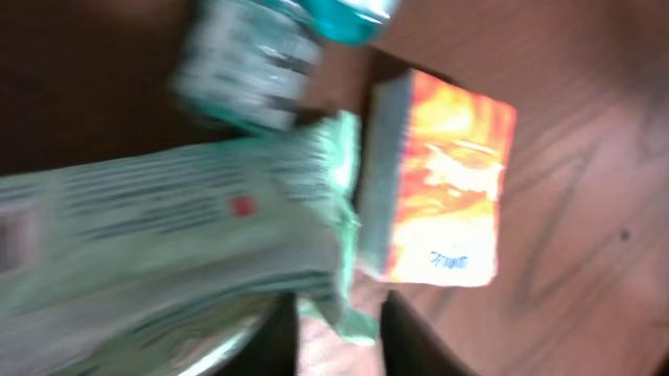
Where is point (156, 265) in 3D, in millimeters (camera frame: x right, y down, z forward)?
(-45, 19, 83)

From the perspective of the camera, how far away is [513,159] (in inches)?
6.88

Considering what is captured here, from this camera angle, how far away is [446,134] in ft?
0.38

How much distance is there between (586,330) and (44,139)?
288 millimetres

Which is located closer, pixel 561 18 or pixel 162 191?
pixel 162 191

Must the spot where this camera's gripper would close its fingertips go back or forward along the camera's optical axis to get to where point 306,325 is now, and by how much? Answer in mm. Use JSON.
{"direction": "forward", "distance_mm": 38}

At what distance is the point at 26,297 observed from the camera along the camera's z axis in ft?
0.25

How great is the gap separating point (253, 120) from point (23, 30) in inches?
2.69

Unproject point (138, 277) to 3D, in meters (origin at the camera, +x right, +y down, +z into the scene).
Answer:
(-0.049, 0.022, 0.083)

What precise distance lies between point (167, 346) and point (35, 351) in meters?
0.03

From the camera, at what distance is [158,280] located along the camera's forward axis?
0.08m

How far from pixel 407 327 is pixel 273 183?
0.164ft

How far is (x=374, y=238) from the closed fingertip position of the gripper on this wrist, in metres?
0.03

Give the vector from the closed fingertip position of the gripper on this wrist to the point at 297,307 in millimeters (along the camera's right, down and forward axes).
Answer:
(-10, 0, 1)

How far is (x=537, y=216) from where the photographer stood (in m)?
0.18

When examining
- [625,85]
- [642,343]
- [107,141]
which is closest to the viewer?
[107,141]

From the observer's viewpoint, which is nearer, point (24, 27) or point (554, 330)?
point (24, 27)

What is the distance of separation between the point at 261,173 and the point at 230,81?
0.082 feet

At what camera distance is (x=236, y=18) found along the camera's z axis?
3.28 inches

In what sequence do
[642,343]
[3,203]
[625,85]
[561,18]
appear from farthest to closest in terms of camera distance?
[642,343] > [625,85] > [561,18] > [3,203]

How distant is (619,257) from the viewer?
0.22 metres

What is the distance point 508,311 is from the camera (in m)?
0.18

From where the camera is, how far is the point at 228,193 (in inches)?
3.56

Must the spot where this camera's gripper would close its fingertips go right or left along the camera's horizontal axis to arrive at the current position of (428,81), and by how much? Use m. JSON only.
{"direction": "right", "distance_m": 0.031}

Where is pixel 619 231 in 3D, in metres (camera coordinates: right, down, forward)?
(0.184, 0.028, 0.219)

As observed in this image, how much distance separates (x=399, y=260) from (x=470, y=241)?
0.100 feet

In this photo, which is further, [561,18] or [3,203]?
[561,18]
